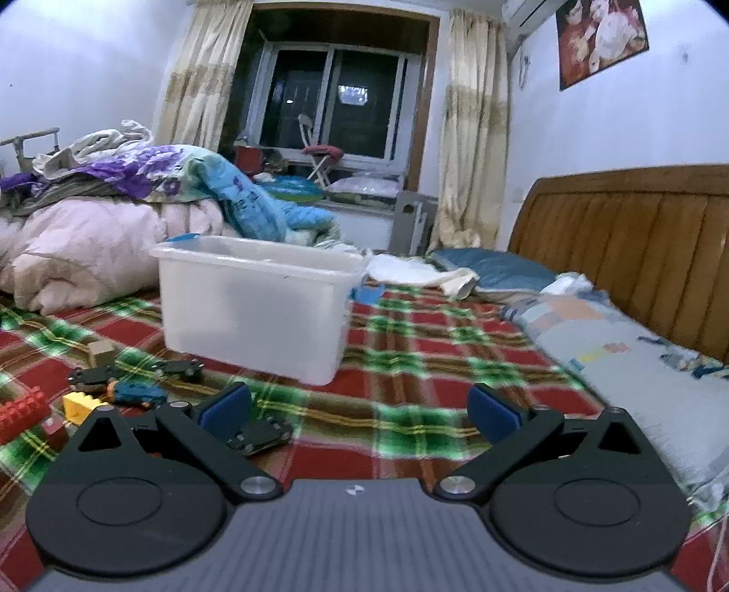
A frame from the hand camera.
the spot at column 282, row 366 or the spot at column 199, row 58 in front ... the spot at column 282, row 366
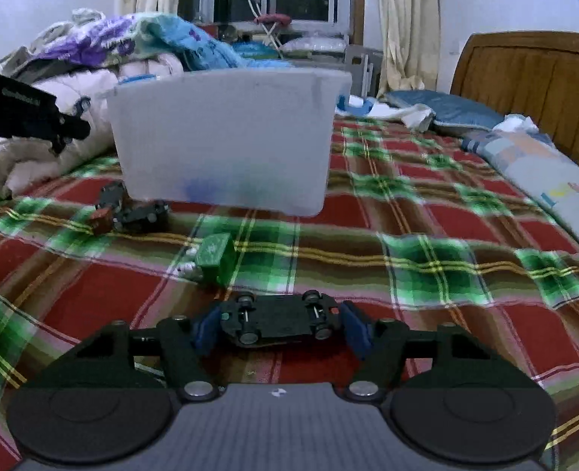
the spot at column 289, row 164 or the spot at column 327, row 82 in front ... the spot at column 327, row 82
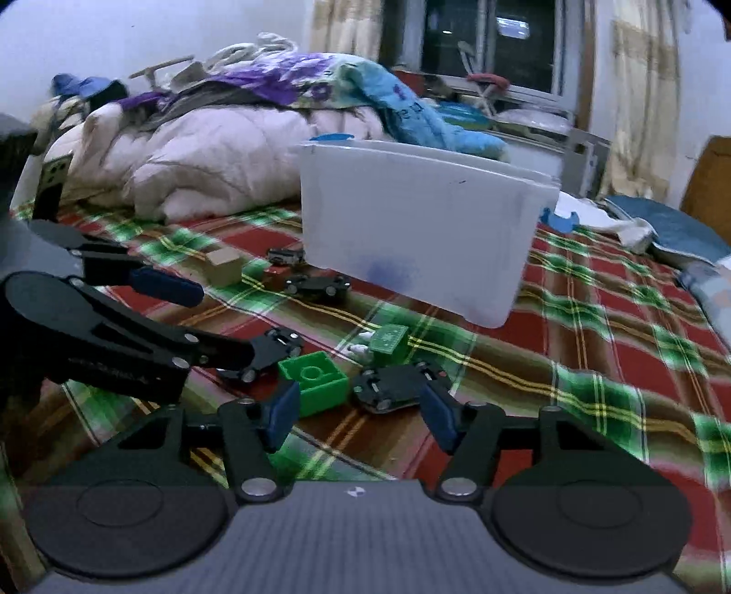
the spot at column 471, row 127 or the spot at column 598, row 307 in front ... the spot at column 598, row 307
